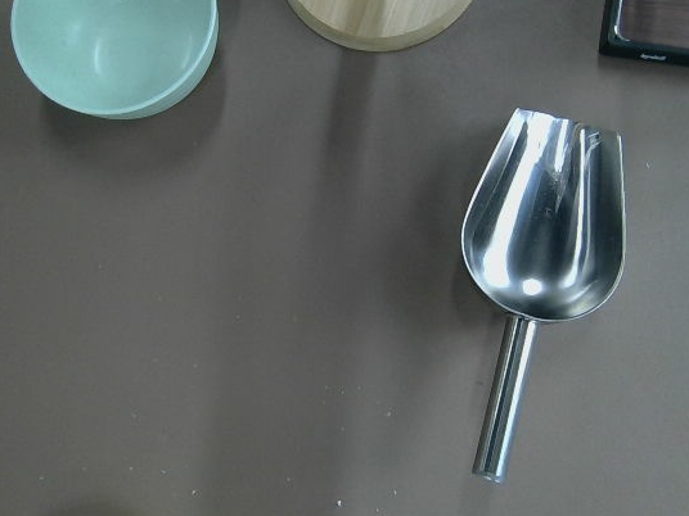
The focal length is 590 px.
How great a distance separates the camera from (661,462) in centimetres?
37.6

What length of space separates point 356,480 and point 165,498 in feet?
0.42

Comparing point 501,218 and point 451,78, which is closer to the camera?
point 501,218

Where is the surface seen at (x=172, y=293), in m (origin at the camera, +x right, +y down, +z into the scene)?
(-0.119, 0.025, 0.412)

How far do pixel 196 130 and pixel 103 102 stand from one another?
0.07 metres

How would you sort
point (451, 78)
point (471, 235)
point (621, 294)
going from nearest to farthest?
point (471, 235) → point (621, 294) → point (451, 78)

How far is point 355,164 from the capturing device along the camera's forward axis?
16.29 inches

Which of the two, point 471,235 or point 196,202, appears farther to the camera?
point 196,202

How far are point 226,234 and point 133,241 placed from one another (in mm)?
67

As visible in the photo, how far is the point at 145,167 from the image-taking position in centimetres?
42.5

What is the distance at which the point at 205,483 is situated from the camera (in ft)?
1.30

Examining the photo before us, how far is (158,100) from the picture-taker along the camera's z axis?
0.37 m

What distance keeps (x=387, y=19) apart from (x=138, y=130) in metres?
0.19

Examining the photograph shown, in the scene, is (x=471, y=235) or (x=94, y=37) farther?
(x=94, y=37)

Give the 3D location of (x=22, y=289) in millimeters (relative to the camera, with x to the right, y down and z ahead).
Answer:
(-227, 22, 421)

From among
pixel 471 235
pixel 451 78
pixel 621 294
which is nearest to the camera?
pixel 471 235

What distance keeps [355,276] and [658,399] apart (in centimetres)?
21.2

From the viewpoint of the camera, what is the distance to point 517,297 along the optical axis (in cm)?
36.9

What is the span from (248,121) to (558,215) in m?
0.22

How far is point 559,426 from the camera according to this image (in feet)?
1.26

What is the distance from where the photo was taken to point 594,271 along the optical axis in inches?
14.26

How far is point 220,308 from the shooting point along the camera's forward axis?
409 millimetres

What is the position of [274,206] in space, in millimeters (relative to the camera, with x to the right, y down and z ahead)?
(-49, -36, 415)
